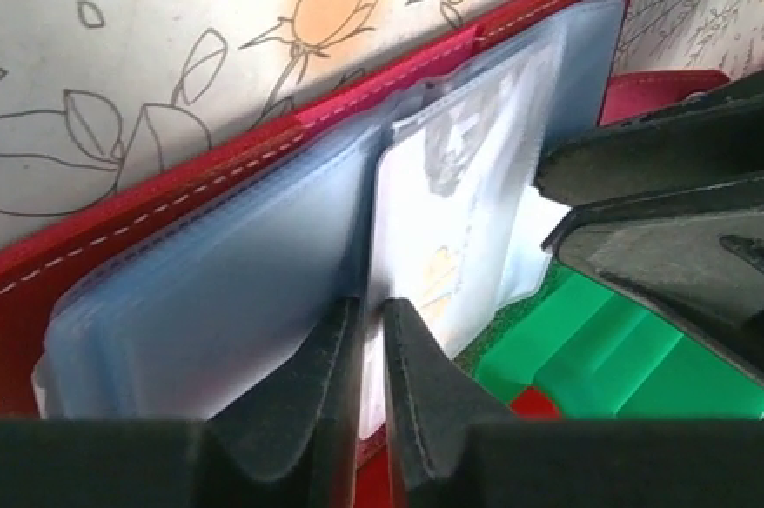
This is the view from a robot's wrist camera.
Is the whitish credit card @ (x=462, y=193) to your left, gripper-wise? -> no
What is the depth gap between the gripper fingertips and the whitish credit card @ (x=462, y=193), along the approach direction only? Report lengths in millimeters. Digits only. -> 19
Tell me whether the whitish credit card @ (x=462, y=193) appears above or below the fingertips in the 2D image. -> above
